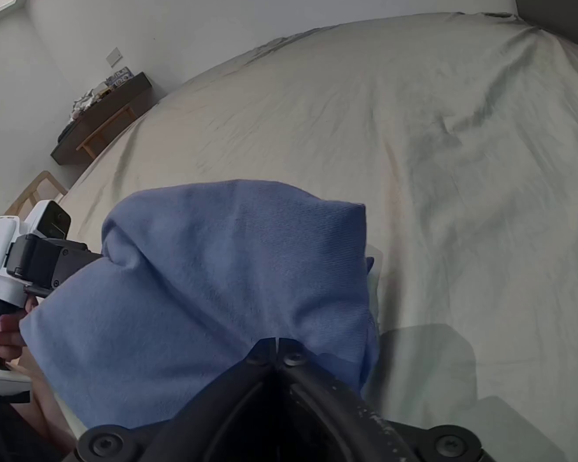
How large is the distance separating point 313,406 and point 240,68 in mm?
986

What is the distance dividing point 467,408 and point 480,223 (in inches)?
3.96

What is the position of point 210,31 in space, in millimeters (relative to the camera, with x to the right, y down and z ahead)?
(-432, -1131, 1064)

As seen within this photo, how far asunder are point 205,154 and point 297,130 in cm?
13.5

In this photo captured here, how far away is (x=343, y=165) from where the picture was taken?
194 millimetres

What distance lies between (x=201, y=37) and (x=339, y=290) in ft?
5.30

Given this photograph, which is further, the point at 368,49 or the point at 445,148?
the point at 368,49

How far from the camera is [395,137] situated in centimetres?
19.6

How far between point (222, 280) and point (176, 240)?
1.25 inches

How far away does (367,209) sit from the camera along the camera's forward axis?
0.16 m

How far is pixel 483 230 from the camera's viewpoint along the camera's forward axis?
116 mm

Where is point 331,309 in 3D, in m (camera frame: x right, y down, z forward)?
(0.017, 0.031, 0.095)

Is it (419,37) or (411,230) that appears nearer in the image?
(411,230)

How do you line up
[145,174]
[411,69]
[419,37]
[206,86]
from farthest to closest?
[206,86]
[419,37]
[145,174]
[411,69]

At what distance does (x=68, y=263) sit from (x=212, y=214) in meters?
0.14

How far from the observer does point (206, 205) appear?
119 millimetres

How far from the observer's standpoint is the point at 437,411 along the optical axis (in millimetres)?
74

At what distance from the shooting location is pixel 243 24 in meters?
1.01

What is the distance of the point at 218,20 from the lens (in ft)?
3.30

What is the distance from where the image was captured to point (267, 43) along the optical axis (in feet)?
3.49

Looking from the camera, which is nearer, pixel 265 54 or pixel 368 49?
pixel 368 49

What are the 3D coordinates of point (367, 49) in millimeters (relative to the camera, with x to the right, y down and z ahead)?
(176, -401, 438)

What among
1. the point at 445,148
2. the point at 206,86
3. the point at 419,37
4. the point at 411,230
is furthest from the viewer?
the point at 206,86
